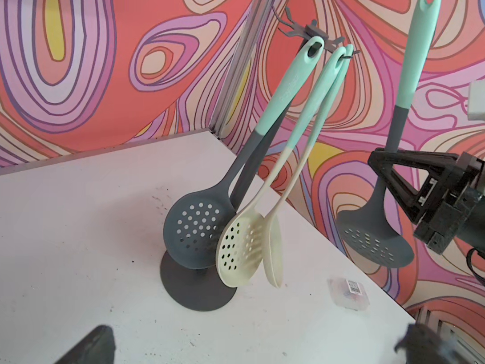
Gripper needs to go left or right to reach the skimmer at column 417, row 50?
Right.

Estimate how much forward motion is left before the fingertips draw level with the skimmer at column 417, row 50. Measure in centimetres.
24.1 centimetres.

